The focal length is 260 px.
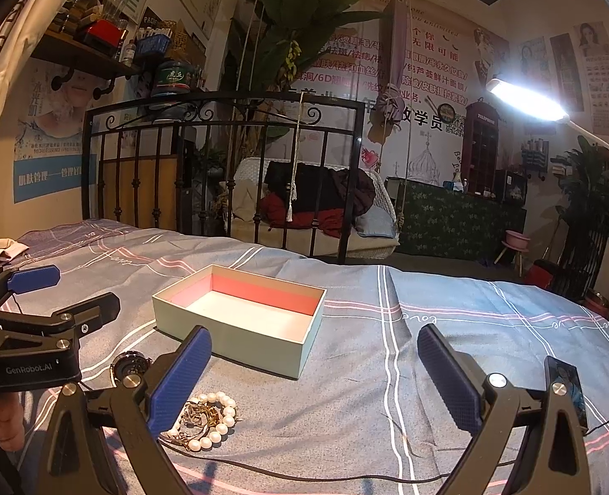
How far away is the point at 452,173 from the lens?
2613 millimetres

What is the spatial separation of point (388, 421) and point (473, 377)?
179 mm

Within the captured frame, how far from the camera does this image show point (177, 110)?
1.206m

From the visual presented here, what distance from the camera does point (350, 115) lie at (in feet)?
8.194

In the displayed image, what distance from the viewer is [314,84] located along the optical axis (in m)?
2.362

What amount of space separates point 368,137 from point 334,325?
2.590 meters

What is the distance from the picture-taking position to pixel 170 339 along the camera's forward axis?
27.7 centimetres

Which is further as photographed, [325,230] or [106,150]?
[325,230]

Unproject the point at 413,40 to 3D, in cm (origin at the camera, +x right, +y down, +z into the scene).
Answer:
(129.1, -252.0, 215.8)

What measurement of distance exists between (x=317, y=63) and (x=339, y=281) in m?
2.715

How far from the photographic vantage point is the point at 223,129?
225.6 centimetres

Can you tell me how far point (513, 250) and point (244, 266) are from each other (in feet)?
10.180

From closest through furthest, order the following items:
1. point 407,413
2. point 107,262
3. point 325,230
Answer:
point 407,413
point 107,262
point 325,230

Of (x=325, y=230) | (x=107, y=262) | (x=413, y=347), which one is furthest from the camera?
(x=325, y=230)

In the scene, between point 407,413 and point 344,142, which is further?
point 344,142

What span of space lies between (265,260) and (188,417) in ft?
1.355

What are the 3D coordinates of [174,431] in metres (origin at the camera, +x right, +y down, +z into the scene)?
(-0.109, 0.150, 0.152)

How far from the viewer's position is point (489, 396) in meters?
0.054

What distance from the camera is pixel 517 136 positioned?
90.07 inches

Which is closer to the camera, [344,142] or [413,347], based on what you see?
[413,347]

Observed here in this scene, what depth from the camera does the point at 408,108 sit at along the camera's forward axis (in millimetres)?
2431

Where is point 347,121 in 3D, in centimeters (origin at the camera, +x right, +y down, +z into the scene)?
(44.7, -135.5, 251.2)

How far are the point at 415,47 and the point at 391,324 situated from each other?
3.325 metres
